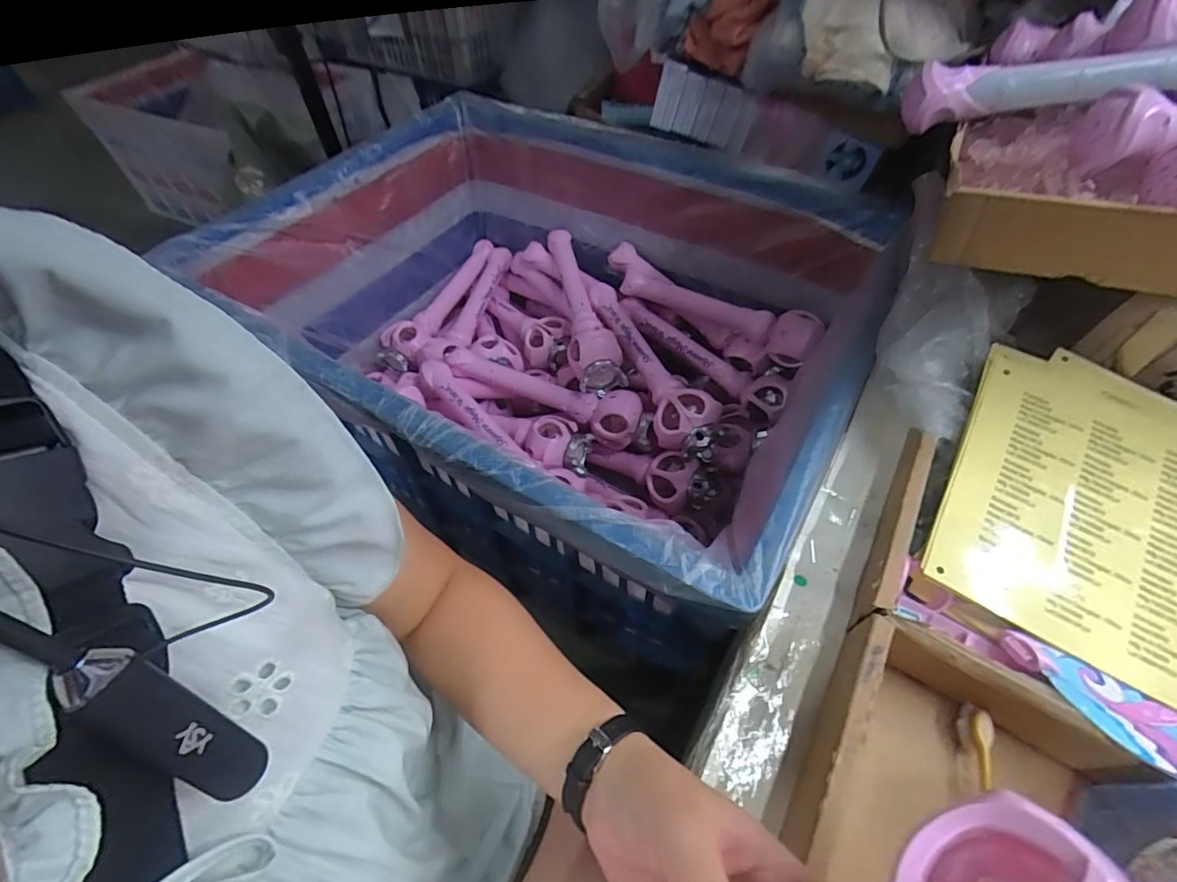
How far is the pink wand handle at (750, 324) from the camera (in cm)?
84.5
